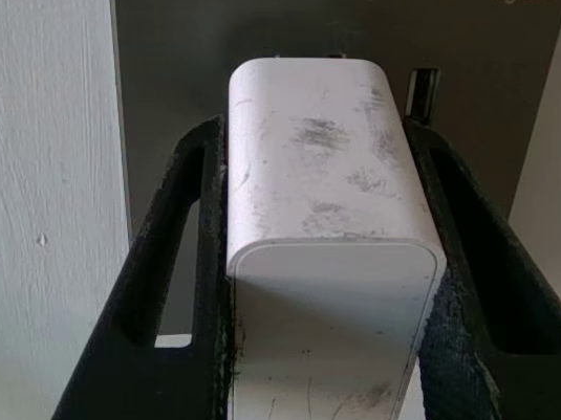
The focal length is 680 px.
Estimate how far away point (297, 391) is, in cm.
10.6
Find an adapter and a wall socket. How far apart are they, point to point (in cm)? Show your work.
Adapter: at (328, 228), depth ≈ 8.8 cm
Wall socket: at (202, 19), depth ≈ 12.3 cm
Gap across the image ≈ 4.0 cm
Depth gap = 12.3 - 8.8 = 3.5 cm
Distance = sqrt(gap across the image^2 + depth gap^2) = sqrt(4.0^2 + 3.5^2) = 5.3 cm
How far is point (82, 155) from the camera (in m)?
0.144
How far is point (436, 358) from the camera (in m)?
0.091
